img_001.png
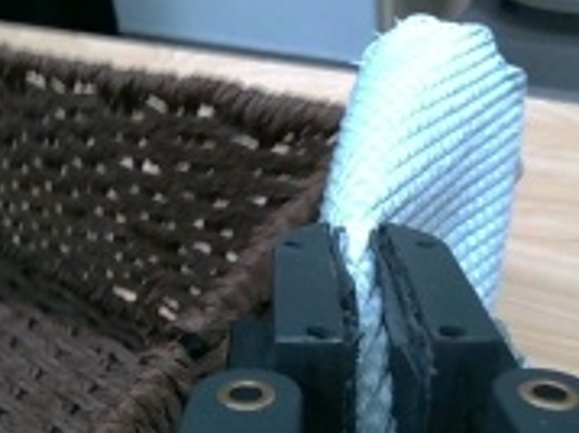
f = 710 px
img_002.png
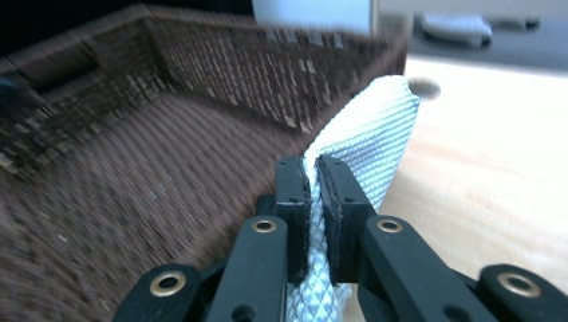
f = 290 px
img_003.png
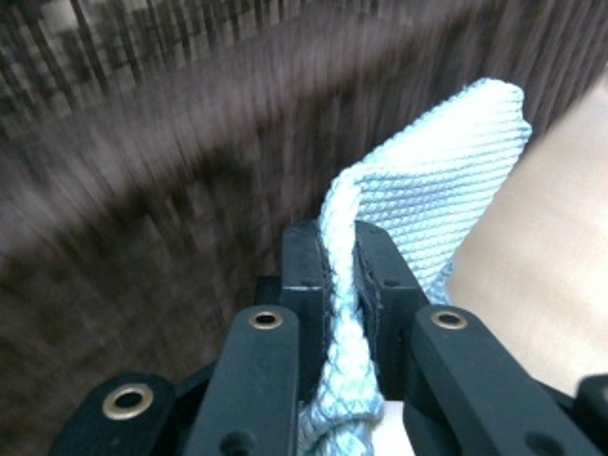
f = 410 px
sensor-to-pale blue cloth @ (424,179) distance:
133 mm.
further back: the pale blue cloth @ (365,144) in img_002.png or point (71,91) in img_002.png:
Point (71,91) in img_002.png.
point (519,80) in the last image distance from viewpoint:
192 mm.
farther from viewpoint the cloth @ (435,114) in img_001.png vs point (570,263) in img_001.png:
Point (570,263) in img_001.png.
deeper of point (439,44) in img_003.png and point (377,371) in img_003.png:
Point (439,44) in img_003.png.
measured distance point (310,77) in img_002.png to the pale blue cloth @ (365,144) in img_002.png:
143 mm.
